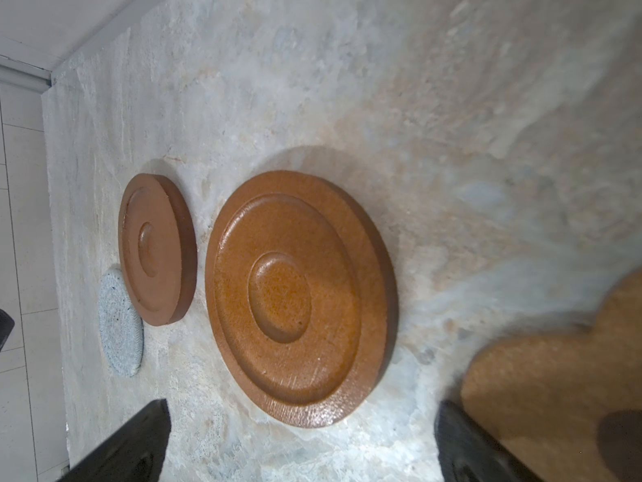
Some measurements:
Query: Please tell me the depth of the spot at pixel (582, 328) as seen from the camera. I need it in inches. Digits only.
Result: 3.0
Query: Please tell me the depth of the spot at pixel (41, 20) as seen from the camera. I need it in inches. Digits only.
Result: 11.7
Query: Please tell me the depth of the spot at pixel (236, 29) as seen from the camera. I need it in inches. Digits only.
Result: 5.8
Query: Please tell me the depth of the spot at pixel (481, 171) as seen from the camera. I need it in inches. Digits only.
Result: 3.5
Query: Please tell me the depth of the spot at pixel (29, 99) as seen from the camera. I need it in inches. Digits only.
Result: 17.0
Query: Please tell me the depth of the spot at pixel (392, 425) as seen from the camera. I need it in inches. Digits only.
Result: 4.2
